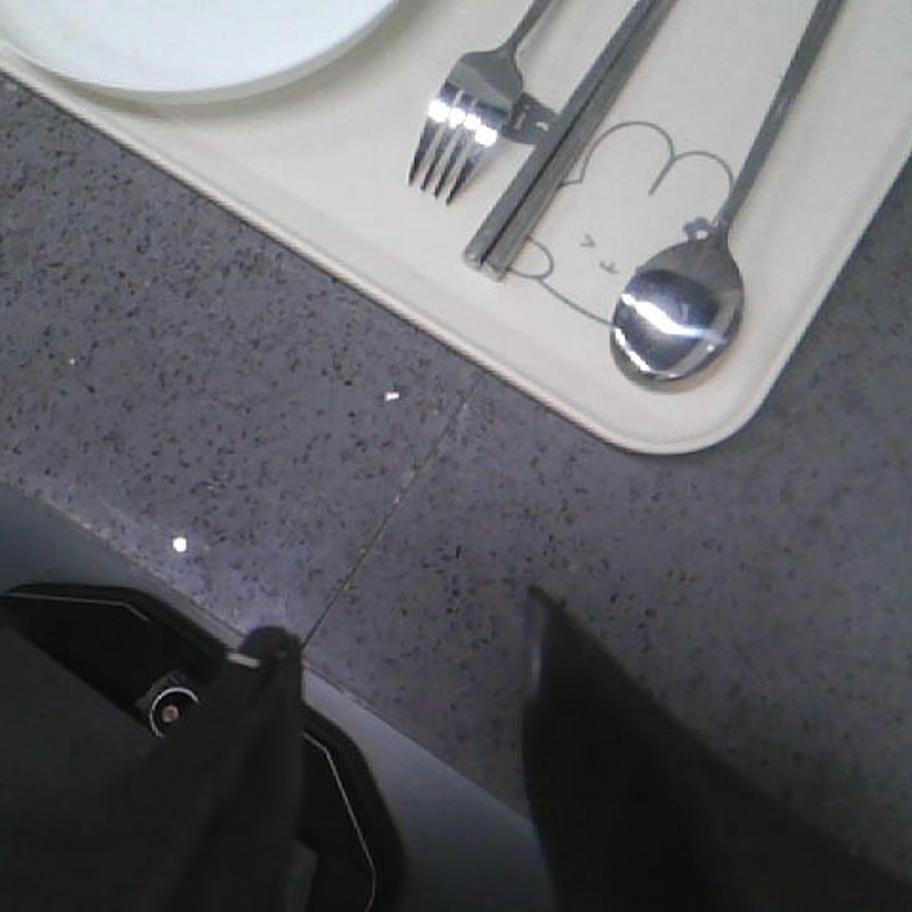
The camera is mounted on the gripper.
**Question:** Measure the sideways offset of the plate @ column 145, row 48 from the jaws. I need it in inches.
**Answer:** 3.6 to the left

**Question:** In the left-right direction, how far is the fork from the fingers? I need it in inches.
**Answer:** 0.8 to the right

**Question:** How far forward until the jaws are level with the plate @ column 145, row 48? I need it in inches. Number only.
**Answer:** 9.8

